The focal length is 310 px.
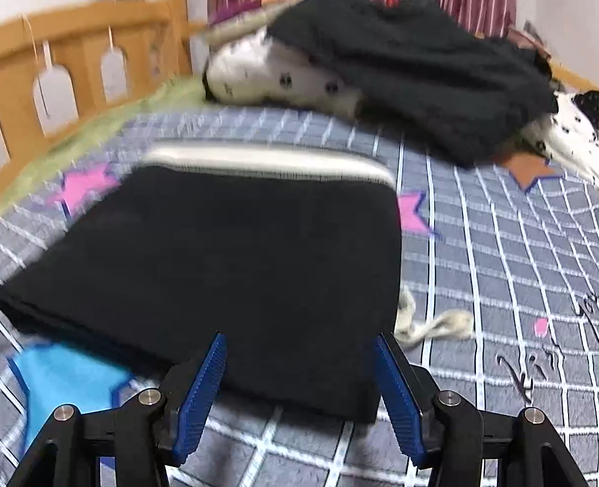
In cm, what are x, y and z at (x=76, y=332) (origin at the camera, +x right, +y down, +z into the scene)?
(-15.2, 5.8, 16.3)

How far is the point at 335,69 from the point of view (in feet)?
1.525

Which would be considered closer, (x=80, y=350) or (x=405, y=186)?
(x=80, y=350)

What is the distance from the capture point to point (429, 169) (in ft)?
1.359

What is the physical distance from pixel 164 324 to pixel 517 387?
243 mm

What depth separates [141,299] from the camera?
7.10 inches

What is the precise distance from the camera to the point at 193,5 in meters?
1.841

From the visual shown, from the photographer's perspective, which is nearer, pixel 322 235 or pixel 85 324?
pixel 85 324

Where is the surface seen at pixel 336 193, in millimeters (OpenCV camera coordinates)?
(31, -42, 256)

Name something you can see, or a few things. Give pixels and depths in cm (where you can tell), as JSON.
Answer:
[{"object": "pants", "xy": [241, 268], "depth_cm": 20.3}, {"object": "pale drawstring", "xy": [432, 324], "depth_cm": 20.3}, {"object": "wooden bed rail", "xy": [23, 64]}]

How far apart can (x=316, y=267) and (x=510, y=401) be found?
0.169 m

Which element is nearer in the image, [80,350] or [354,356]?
[354,356]

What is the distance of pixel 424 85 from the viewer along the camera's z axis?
42.2cm

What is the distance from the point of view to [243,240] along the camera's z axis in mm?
225

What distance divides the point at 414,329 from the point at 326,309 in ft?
0.250

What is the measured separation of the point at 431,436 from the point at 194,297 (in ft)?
0.522

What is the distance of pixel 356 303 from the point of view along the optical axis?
0.177 m

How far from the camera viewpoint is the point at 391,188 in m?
0.258
